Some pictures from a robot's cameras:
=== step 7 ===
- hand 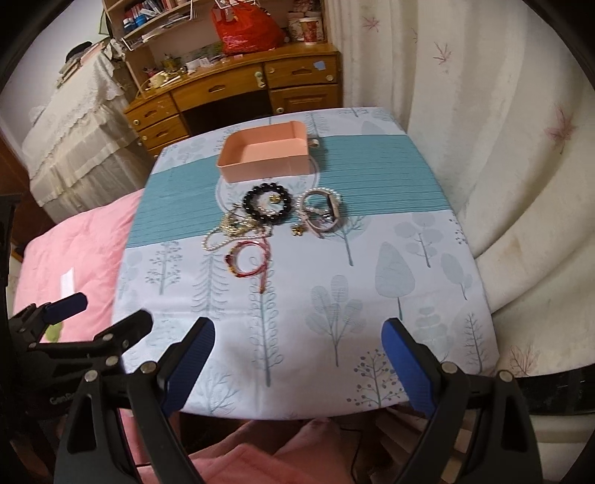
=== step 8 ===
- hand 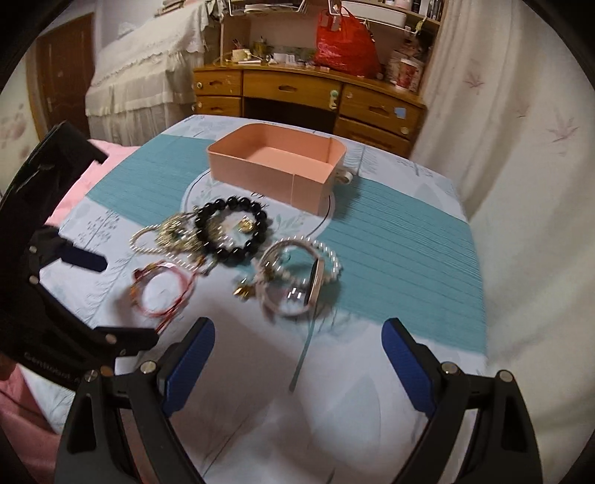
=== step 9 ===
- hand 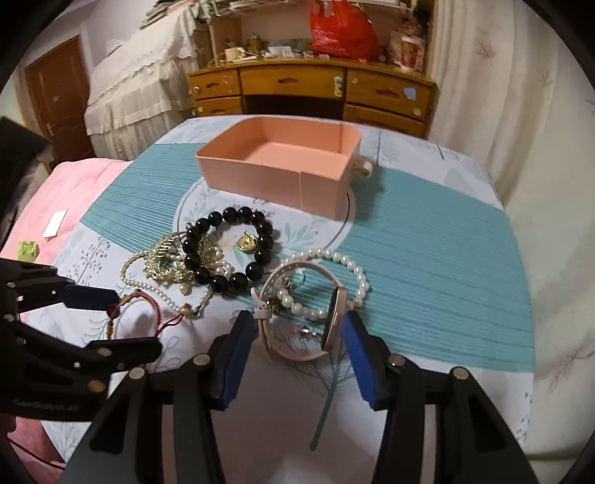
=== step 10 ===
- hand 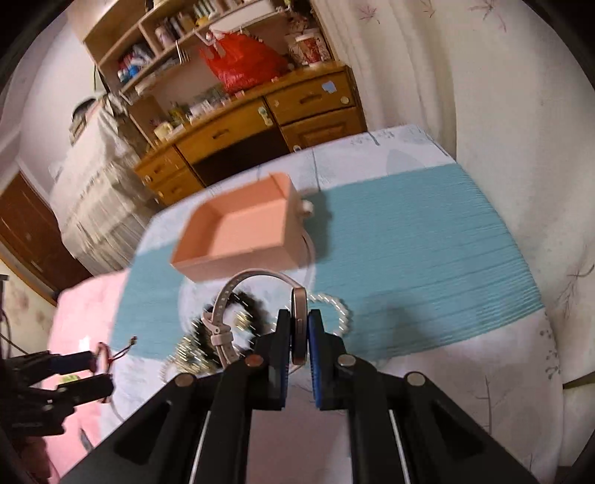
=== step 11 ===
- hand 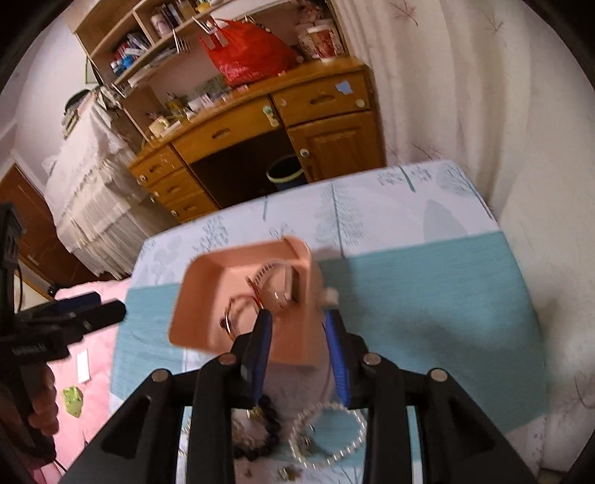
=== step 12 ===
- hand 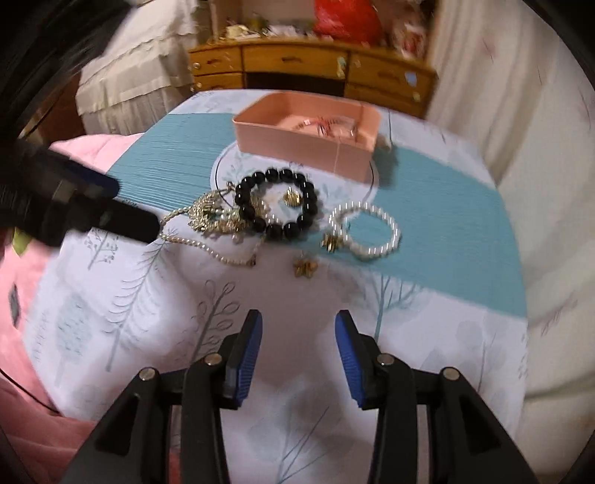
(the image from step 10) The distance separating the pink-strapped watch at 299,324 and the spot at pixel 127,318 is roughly 15.5 inches.
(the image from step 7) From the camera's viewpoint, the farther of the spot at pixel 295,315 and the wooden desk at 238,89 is the wooden desk at 238,89.
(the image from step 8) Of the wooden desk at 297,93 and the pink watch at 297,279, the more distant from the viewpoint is the wooden desk.
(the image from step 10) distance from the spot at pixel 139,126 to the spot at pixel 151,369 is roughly 55.8 inches
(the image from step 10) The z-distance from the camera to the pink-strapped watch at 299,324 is 4.6 inches.
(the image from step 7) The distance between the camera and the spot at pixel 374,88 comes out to 23.4 inches.
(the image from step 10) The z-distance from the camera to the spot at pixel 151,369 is 9.5 inches.
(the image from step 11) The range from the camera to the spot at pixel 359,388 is 2.6 inches.
